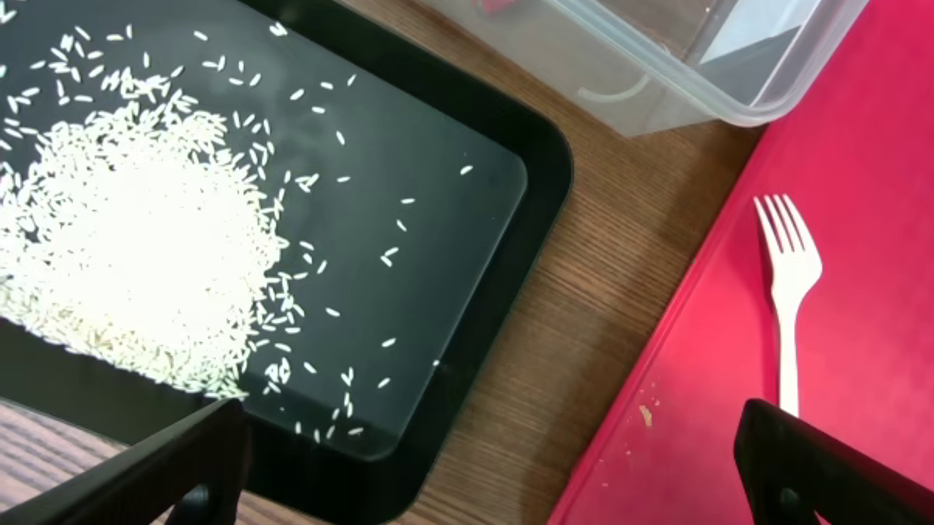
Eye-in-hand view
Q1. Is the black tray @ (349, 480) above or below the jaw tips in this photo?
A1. below

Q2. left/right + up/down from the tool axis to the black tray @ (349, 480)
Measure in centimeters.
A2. left 6.6 centimetres, then down 12.3 centimetres

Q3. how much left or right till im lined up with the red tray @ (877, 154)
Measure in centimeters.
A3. right 21.4 centimetres

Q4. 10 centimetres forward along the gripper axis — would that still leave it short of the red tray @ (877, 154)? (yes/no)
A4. yes

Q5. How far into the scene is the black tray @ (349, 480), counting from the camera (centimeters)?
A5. 22.7 centimetres

